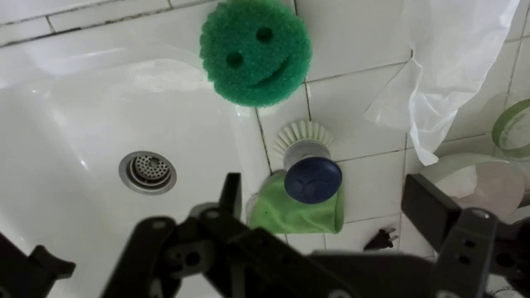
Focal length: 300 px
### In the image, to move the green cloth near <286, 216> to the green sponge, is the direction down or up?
up

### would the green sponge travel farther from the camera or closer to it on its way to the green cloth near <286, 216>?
farther

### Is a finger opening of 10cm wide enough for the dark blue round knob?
yes

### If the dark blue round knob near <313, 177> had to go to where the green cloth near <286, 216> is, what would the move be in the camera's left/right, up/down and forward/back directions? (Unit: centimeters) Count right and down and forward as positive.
(-1.9, 6.1, 10.5)

